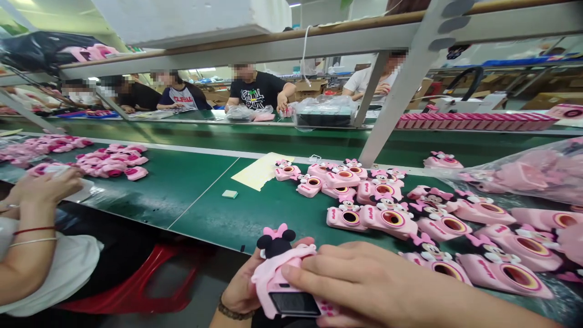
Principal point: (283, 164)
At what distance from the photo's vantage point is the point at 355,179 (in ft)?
1.314

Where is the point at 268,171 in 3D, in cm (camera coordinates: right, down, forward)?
(-5.8, 3.4, 54.9)

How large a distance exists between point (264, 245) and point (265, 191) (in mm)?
282

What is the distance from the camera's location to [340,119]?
833 mm

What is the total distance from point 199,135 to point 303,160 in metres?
1.630

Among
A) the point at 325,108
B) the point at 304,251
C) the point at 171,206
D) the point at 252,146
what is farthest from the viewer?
the point at 252,146

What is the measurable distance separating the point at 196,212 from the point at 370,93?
3.169ft

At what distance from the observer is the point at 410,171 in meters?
0.521

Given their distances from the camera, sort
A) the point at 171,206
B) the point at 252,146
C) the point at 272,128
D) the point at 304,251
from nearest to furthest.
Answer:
the point at 304,251, the point at 171,206, the point at 272,128, the point at 252,146

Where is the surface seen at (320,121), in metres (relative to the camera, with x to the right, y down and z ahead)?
(0.215, -0.339, 0.854)

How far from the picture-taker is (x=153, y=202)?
484mm

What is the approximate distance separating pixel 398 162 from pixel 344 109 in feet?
2.776

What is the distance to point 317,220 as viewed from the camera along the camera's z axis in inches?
15.07

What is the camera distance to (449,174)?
1.510ft

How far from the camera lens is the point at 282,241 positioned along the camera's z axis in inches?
8.04

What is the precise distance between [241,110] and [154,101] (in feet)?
5.372

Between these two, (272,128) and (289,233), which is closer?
(289,233)

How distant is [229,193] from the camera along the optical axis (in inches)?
18.25

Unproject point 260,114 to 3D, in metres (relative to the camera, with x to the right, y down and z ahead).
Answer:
(-0.178, -0.500, 1.066)

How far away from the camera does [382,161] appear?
1.247 m

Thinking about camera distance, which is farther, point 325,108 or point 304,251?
point 325,108

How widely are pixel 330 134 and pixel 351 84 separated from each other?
76.5cm

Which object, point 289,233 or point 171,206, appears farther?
point 171,206
